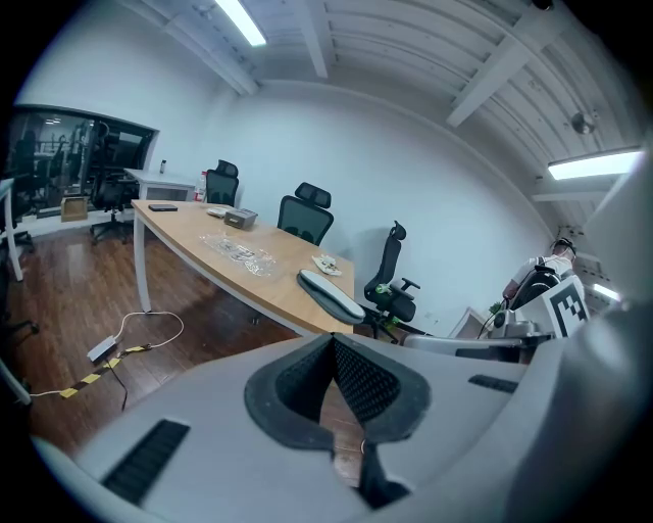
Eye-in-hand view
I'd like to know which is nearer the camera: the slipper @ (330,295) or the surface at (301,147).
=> The slipper @ (330,295) is nearer.
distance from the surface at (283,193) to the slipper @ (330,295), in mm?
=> That's roughly 1784 mm.
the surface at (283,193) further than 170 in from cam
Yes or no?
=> No
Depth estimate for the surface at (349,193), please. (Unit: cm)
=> Estimated at 173 cm.
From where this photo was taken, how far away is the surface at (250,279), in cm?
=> Around 41 cm.
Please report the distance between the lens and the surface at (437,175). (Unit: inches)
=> About 59 in.
